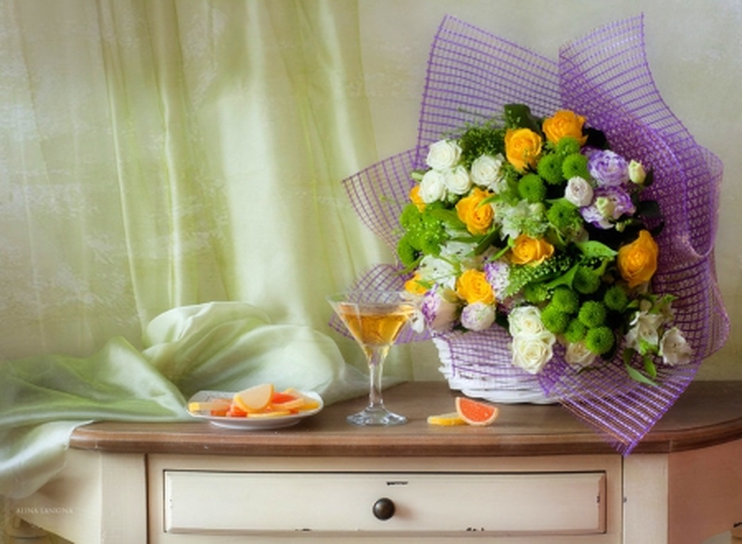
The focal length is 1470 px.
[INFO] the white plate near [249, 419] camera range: 1.82 m.
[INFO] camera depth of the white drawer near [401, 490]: 1.82 m.
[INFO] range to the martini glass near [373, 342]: 1.89 m.
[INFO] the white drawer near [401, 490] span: 0.54 m.
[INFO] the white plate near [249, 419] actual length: 0.16 m.
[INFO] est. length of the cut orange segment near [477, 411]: 0.05 m.
